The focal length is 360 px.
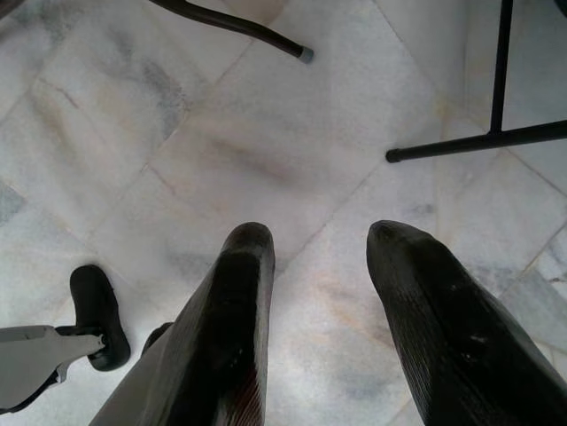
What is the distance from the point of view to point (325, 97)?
0.658 m

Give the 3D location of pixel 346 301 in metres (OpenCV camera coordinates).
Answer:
(0.115, 0.166, 0.653)

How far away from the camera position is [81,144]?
67.5 centimetres

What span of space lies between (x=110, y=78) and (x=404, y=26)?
56.1 centimetres

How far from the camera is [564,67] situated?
2.124ft

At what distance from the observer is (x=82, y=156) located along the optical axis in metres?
0.674

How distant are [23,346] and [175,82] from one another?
0.483m

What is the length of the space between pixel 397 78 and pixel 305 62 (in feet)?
0.565

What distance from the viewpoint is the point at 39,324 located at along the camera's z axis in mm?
673

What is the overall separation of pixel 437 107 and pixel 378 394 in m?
0.534

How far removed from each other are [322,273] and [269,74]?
0.380 m

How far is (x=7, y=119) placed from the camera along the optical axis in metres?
0.685

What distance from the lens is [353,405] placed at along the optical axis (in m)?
0.652

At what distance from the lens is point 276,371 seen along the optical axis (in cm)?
65.8

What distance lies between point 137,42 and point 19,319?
1.880 ft

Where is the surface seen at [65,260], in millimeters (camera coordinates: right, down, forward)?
(-414, 94, 671)

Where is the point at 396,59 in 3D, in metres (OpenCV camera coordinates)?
(0.207, -0.279, 0.654)

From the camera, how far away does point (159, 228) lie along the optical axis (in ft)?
2.181
